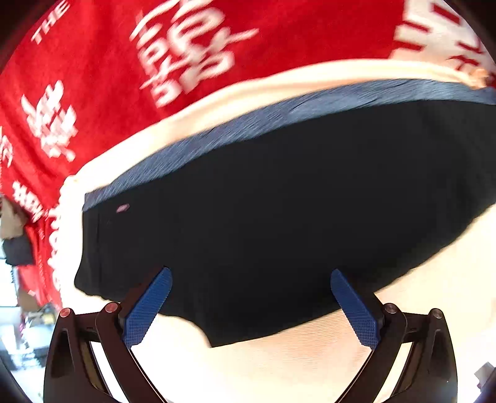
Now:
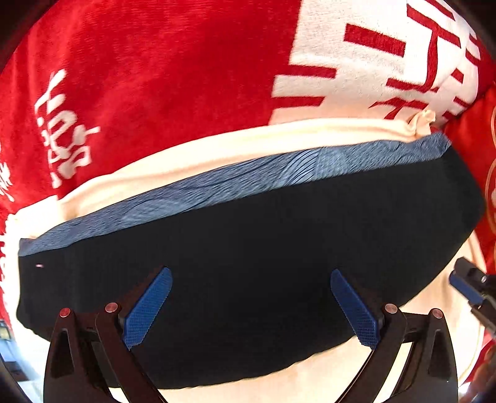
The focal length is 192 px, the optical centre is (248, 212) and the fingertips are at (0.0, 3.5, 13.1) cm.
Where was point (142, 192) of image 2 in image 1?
[298, 95]
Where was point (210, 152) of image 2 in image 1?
[357, 71]
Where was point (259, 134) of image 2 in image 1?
[388, 65]
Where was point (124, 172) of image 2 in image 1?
[275, 79]
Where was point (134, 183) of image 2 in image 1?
[282, 91]
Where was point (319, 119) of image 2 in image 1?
[421, 62]
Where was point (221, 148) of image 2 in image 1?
[363, 70]
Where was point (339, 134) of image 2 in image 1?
[432, 74]
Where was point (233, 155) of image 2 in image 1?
[372, 76]
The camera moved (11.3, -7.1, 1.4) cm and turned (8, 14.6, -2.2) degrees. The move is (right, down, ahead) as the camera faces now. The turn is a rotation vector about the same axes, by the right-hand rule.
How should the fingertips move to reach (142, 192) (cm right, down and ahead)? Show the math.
Same point in image 1: (298, 95)
Lens distortion: too large to triangulate
Depth by eye ≈ 15.5 cm
Right of the camera ≈ -9.7 cm
Down from the camera ≈ -1.9 cm
Offset = (right, down, depth) - fingertips = (-9.7, -1.9, 15.5) - (0.0, 3.5, 13.1) = (-9.7, -5.4, 2.4) cm
Between the fingers? no
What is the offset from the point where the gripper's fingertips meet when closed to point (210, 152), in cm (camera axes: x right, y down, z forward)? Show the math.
Same point in image 1: (357, 71)
Lens distortion: too large to triangulate
Depth by eye ≈ 15.4 cm
Right of the camera ≈ -3.2 cm
Down from the camera ≈ -5.0 cm
Offset = (right, down, depth) - fingertips = (-3.2, -5.0, 15.4) - (0.0, 3.5, 13.1) = (-3.2, -8.5, 2.3) cm
Between the fingers? no
